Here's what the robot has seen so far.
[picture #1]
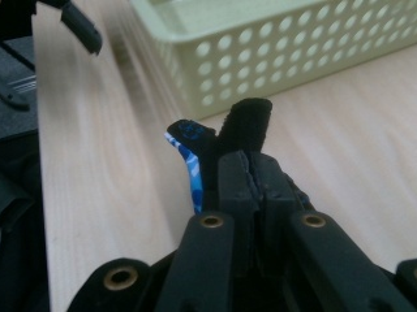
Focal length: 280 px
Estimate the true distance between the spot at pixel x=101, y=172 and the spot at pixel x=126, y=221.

Around 4.8 centimeters, point to point.

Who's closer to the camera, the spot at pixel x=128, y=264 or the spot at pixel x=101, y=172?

The spot at pixel x=128, y=264 sits closer.

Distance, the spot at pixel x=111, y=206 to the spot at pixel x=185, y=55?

approx 11.5 centimeters

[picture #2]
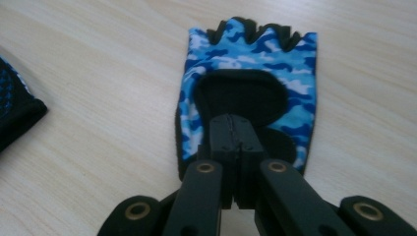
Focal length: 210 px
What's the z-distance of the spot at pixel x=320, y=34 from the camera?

Approximately 16.0 centimeters.

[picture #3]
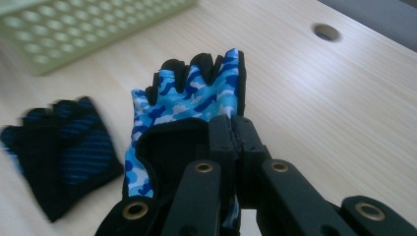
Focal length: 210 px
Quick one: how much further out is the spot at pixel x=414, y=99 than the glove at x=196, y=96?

Around 15.1 centimeters deeper.

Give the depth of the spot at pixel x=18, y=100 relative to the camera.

Somewhere near 23.0 centimeters.

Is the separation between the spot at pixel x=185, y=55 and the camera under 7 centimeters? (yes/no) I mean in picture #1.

no

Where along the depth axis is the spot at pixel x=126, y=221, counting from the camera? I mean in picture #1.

The camera is 19.4 centimeters from the spot at pixel x=126, y=221.

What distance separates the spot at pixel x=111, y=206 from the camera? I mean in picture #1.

Looks like 20.1 centimeters.

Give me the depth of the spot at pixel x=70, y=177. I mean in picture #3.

The camera is 19.1 centimeters from the spot at pixel x=70, y=177.

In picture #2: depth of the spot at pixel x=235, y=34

I'd estimate 16.2 centimeters.

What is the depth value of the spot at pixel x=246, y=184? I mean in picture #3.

It's roughly 7.9 centimeters from the lens.

